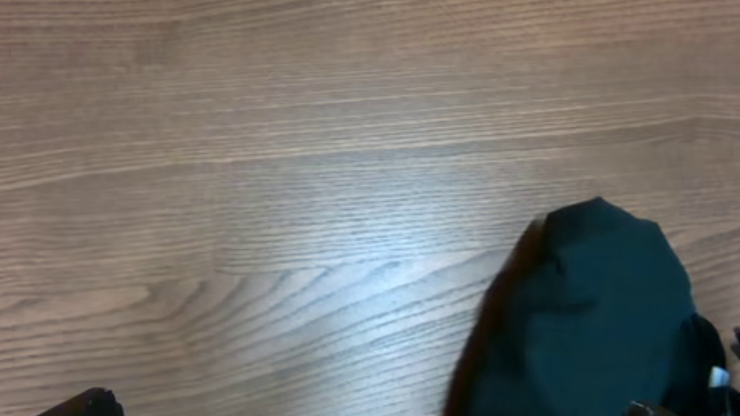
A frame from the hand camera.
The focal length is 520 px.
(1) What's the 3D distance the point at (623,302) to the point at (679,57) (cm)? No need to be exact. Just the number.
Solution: 26
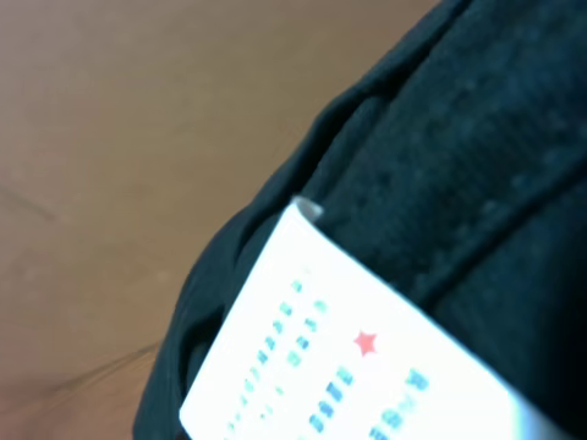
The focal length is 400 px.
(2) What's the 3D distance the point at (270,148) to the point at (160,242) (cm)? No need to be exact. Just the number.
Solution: 17
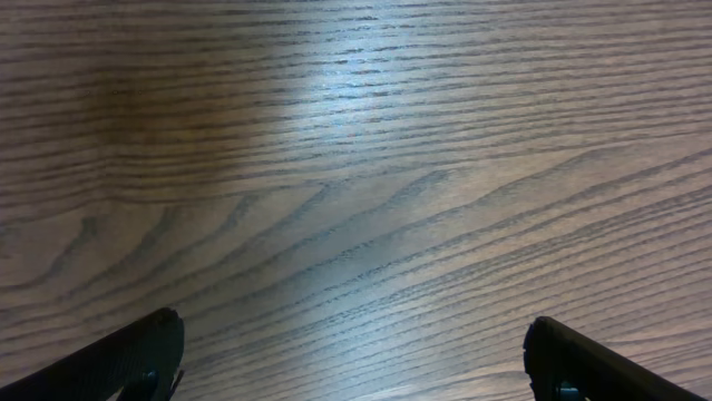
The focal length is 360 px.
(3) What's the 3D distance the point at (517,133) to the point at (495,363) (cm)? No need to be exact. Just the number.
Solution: 13
